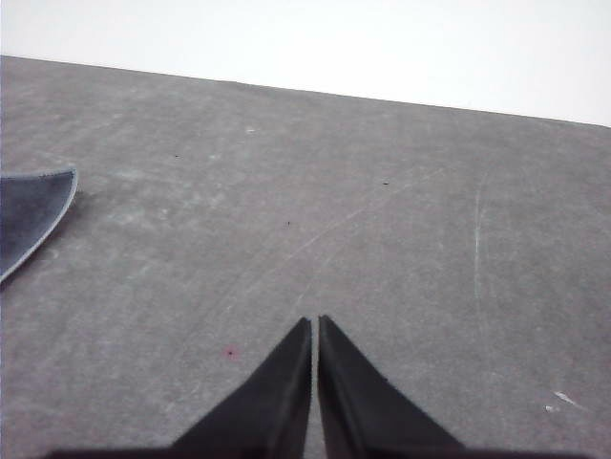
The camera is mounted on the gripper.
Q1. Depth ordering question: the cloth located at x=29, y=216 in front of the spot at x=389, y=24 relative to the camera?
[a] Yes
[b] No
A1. a

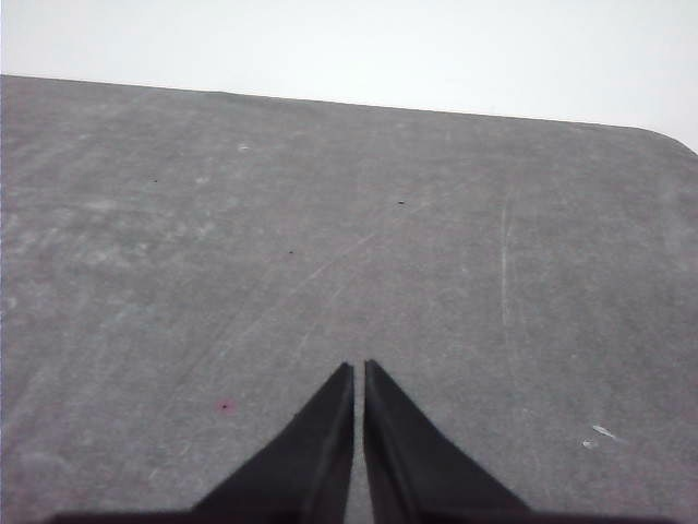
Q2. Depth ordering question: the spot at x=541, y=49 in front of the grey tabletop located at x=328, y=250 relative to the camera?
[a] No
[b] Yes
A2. a

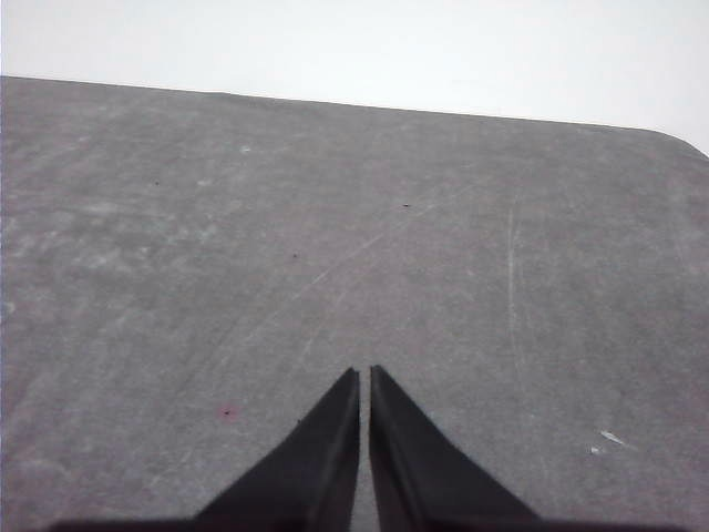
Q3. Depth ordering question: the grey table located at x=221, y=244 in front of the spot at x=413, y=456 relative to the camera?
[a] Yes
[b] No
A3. b

